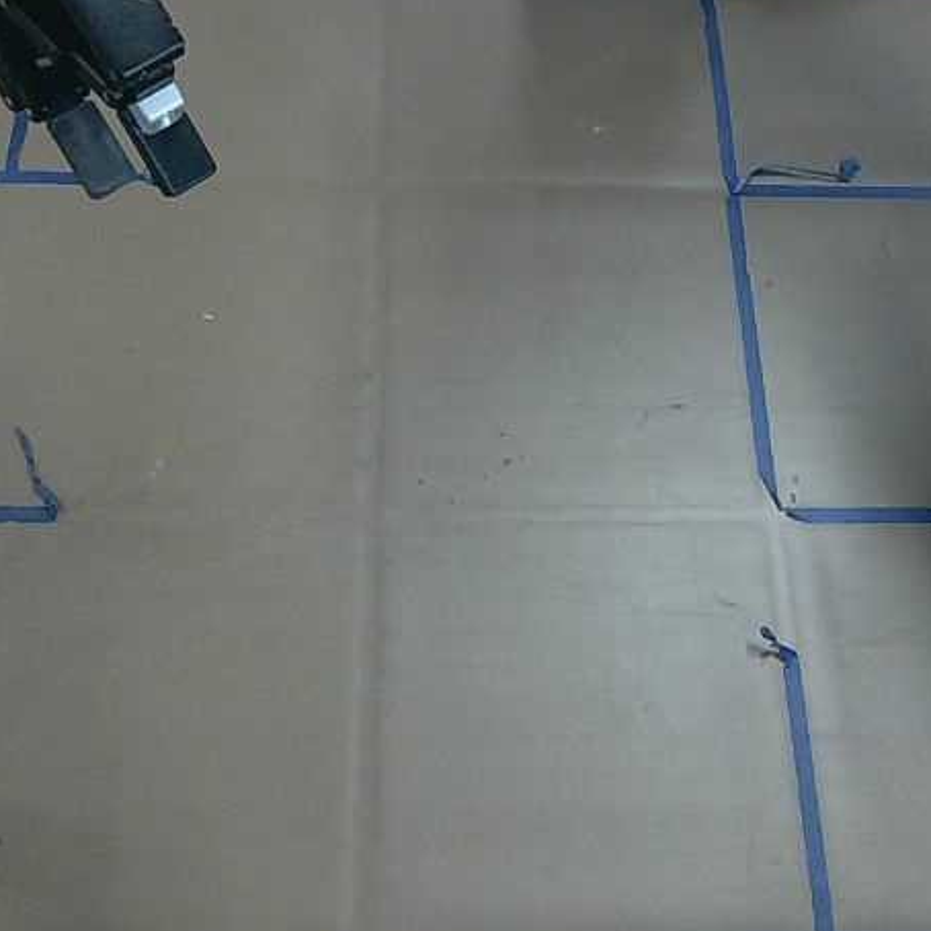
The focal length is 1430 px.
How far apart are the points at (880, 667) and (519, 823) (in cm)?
22.8
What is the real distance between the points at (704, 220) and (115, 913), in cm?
55.6
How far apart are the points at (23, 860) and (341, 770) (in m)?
0.170
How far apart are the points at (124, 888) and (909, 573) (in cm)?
47.7
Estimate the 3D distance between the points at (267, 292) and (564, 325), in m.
0.194
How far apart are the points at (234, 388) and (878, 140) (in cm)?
48.0
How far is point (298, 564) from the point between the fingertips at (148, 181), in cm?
33.0
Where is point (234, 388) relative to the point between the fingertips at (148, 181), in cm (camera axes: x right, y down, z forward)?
-2.2, 10.2, 31.7
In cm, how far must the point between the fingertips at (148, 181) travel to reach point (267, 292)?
35.6
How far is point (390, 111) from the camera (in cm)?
99.9
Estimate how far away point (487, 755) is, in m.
0.788
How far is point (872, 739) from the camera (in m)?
0.801
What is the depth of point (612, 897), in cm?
75.4
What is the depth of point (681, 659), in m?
0.821
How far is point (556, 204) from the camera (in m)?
0.975
